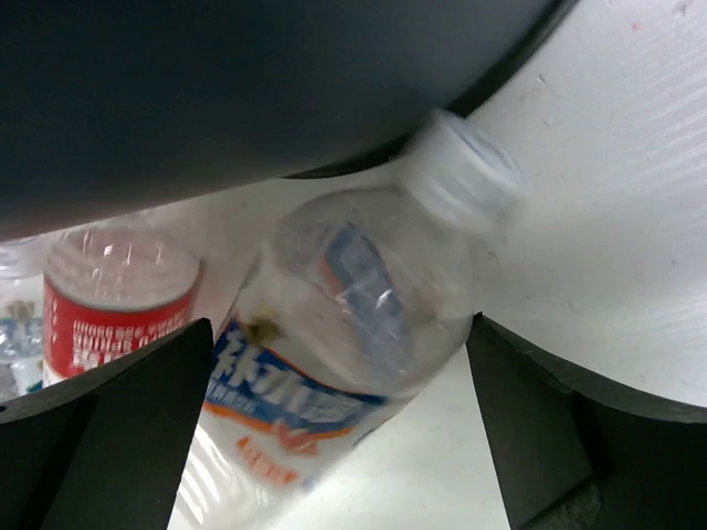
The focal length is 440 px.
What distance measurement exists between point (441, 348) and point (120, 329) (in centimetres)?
13.1

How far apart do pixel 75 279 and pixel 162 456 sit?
0.10 m

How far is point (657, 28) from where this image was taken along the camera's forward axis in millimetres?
111

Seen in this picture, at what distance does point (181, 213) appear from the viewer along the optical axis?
0.706 ft

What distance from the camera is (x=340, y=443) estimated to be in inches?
5.22

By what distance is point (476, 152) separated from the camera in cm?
13.1

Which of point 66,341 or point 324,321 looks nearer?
point 324,321

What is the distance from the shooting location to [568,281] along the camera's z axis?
14.1 cm

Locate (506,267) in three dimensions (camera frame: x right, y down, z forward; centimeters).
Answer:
(5.2, 0.0, 14.9)

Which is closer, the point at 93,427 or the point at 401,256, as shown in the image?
the point at 93,427

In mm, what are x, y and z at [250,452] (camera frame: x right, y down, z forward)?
(-33, 58, 137)

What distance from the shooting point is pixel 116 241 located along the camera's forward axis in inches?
7.04

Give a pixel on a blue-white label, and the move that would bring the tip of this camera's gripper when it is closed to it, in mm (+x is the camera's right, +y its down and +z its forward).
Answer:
(289, 395), offset (-14, 17, -25)

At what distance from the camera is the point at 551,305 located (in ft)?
0.48

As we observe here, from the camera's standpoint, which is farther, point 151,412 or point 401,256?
point 401,256

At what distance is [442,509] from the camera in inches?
7.89

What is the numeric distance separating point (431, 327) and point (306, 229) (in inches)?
1.93

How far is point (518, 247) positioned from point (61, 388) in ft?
0.43
